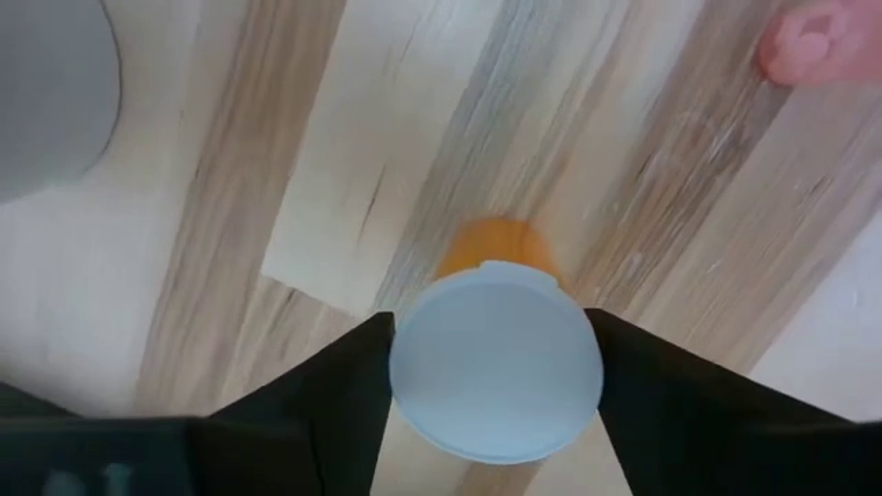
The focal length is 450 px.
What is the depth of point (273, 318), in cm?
16.8
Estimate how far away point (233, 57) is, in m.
0.142
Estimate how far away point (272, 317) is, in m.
0.168
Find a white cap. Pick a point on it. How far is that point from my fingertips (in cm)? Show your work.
Where the fingertips would meet: pixel (486, 331), depth ≈ 11.0 cm
White cap: pixel (498, 365), depth ≈ 8.6 cm
Forward = object depth - fingertip depth = 8.6 - 11.0 = -2.4 cm
Right of the fingertips ≈ 0.0 cm
Down from the fingertips ≈ 0.3 cm
Straight-line distance = sqrt(forward^2 + right^2 + down^2) = sqrt((-2.4)^2 + 0.0^2 + 0.3^2) = 2.4 cm
